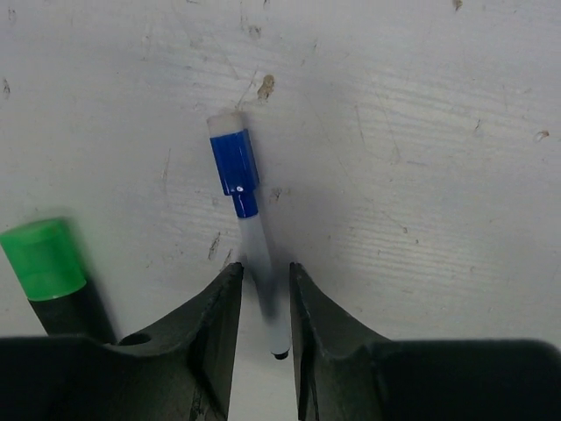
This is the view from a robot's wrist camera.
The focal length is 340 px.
Does the black barrel located at (74, 317) lie beyond 2.8in of the camera?
Answer:
yes
How far off is the surface at (362, 305) from whoever took this picture?
Answer:
6.0in
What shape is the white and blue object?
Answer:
It is long, thin and roughly cylindrical.
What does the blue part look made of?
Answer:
Smooth plastic
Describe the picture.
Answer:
A black gripper is over a slim white marker with a blue cap on a scuffed pale surface, with a green and black object at the left.
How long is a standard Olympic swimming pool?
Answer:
50 metres
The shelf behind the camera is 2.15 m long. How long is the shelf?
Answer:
The shelf is 2.15 m long.
